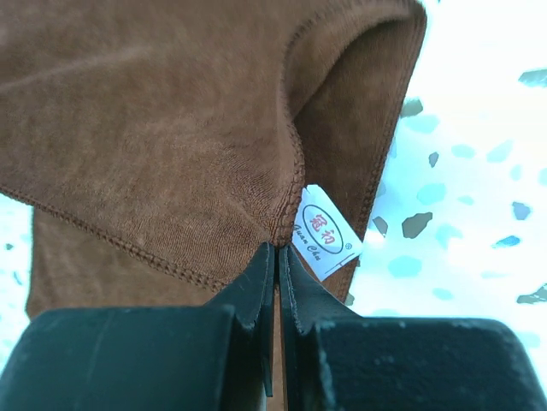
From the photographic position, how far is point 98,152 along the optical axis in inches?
9.11

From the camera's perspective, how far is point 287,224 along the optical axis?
0.140 meters

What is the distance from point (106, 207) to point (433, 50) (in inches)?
8.52

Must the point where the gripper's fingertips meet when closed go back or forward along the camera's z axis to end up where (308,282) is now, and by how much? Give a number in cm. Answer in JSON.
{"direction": "back", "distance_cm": 5.3}

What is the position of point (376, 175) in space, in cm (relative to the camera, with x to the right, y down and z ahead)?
(5.5, -2.0, 19.4)

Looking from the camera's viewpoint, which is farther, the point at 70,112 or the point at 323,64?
the point at 70,112

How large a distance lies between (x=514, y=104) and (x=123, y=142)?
232 mm

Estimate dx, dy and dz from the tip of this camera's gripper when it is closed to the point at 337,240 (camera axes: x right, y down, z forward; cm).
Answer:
(2.7, -0.4, 0.5)

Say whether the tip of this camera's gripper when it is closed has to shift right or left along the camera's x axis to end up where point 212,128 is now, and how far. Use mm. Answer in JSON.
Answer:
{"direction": "left", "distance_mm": 41}

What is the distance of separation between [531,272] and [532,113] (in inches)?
3.31

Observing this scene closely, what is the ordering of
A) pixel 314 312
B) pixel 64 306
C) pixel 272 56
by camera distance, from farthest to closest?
pixel 64 306
pixel 272 56
pixel 314 312

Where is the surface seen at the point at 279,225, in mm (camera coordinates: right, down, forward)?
(0, 6, 140)

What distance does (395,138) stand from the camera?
18.9 cm

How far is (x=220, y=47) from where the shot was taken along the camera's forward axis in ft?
0.673

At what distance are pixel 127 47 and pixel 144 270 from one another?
0.167m

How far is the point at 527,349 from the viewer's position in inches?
7.50

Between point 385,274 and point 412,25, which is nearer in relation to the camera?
point 412,25

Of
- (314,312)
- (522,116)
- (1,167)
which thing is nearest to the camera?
(314,312)

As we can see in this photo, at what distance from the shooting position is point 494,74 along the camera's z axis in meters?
0.165

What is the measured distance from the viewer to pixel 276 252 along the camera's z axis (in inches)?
5.19

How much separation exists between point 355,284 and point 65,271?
0.277m

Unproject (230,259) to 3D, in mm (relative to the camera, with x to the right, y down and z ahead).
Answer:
(-28, 27, 189)

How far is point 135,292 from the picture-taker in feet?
0.947

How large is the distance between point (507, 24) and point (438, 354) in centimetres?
18.8

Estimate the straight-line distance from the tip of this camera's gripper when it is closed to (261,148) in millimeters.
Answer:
70

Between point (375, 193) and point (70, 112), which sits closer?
point (375, 193)

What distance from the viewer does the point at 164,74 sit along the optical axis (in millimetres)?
219
